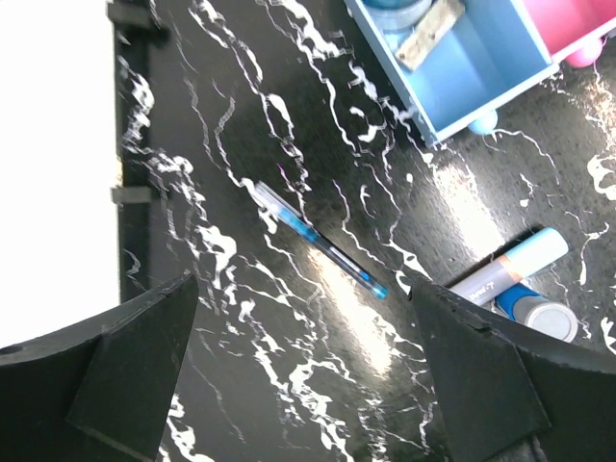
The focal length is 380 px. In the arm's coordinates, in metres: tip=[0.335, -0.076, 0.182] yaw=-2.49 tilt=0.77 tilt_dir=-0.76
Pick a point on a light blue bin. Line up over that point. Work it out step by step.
Light blue bin: at (493, 57)
Spot straight below the gripper: (338, 235)
Error right in the picture ≈ 0.112 m
Error up in the picture ≈ 0.136 m
Picture right, in the arm's axes = (cos(yaw), sin(yaw)) = (cos(-2.49), sin(-2.49)) = (-0.795, -0.606)
Picture up, in the arm's axes = (-sin(yaw), cos(yaw)) = (0.606, -0.795)
Move = error right × picture right + error up × picture up = 0.112 × (-0.795, -0.606) + 0.136 × (0.606, -0.795) = (-0.007, -0.176) m
Target = tip + move = (0.335, -0.076) + (-0.007, -0.176) = (0.328, -0.252) m
Length of the move = √((-0.007)² + (-0.176)²) = 0.176 m
Lined up already (within 0.02 m)? 0.176 ≥ 0.02, so no
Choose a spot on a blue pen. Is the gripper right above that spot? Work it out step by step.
Blue pen: at (268, 197)
Spot straight below the gripper: (338, 235)
Error right in the picture ≈ -0.060 m
Error up in the picture ≈ 0.030 m
Picture right, in the arm's axes = (cos(yaw), sin(yaw)) = (cos(-2.49), sin(-2.49)) = (-0.795, -0.606)
Picture up, in the arm's axes = (-sin(yaw), cos(yaw)) = (0.606, -0.795)
Move = error right × picture right + error up × picture up = -0.060 × (-0.795, -0.606) + 0.030 × (0.606, -0.795) = (0.066, 0.013) m
Target = tip + move = (0.335, -0.076) + (0.066, 0.013) = (0.401, -0.063) m
Length of the move = √(0.066² + 0.013²) = 0.067 m
Lined up (within 0.02 m)? 0.067 ≥ 0.02, so no
